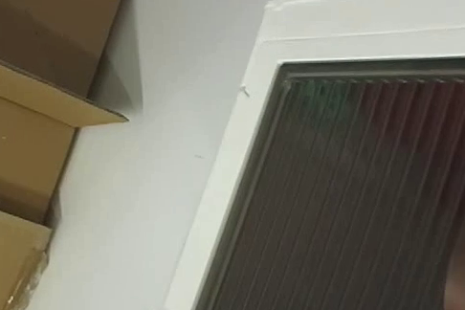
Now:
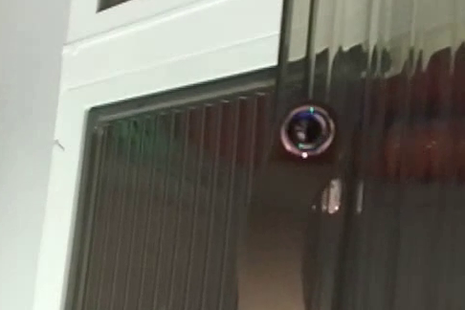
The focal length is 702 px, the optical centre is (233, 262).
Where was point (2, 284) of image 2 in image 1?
[137, 211]
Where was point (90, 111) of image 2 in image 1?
[282, 66]
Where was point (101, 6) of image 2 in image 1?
out of view
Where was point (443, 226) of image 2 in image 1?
out of view
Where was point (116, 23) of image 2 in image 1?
out of view
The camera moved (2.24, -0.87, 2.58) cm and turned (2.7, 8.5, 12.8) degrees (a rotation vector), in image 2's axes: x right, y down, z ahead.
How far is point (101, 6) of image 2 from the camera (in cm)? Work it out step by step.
Match in image 1: out of view, so can't triangulate
Depth by eye ≈ 38.8 cm
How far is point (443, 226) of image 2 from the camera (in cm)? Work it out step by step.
Match in image 1: out of view, so can't triangulate
Depth by eye ≈ 25.3 cm
